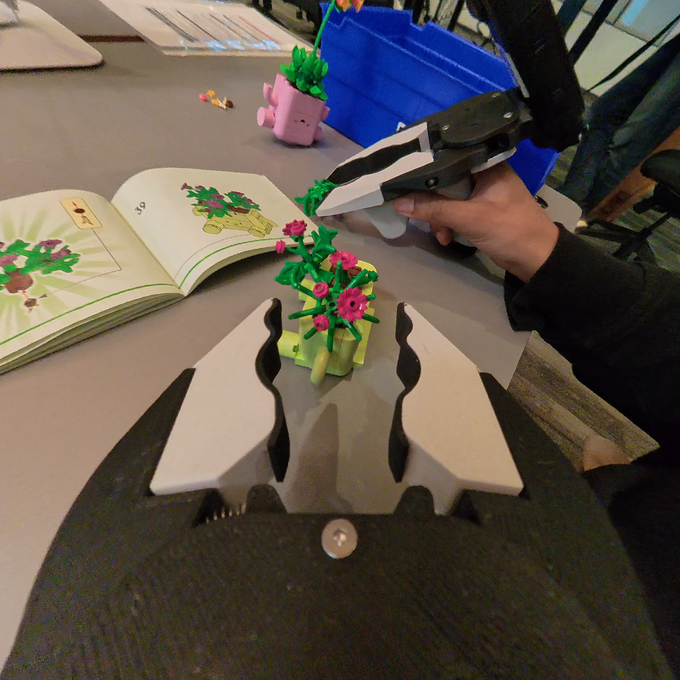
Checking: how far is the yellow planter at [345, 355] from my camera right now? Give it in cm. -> 17.0
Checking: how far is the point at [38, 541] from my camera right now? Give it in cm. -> 12.3
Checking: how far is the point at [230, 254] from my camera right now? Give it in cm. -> 19.9
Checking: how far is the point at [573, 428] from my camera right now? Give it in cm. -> 107.4
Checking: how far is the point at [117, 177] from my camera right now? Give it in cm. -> 24.1
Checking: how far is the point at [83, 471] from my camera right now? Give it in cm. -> 13.8
